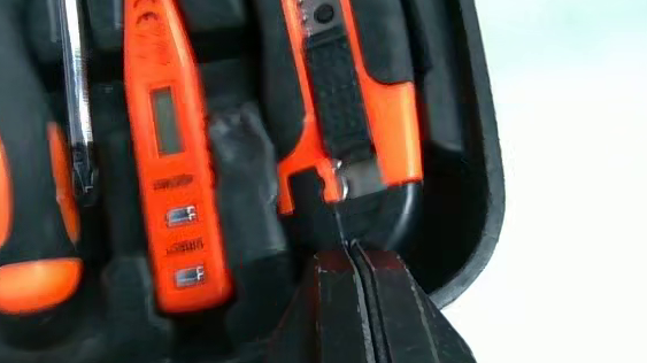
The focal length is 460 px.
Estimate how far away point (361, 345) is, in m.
0.06
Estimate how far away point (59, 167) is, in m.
0.11
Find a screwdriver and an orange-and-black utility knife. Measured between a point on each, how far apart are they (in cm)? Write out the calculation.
Screwdriver: pixel (167, 110), depth ≈ 10.8 cm
Orange-and-black utility knife: pixel (338, 70), depth ≈ 11.1 cm
Offset across the image ≈ 4.2 cm
Depth offset = 11.1 - 10.8 = 0.3 cm
Distance = sqrt(offset across the image^2 + depth offset^2) = sqrt(4.2^2 + 0.3^2) = 4.2 cm
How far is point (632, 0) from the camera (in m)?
0.14
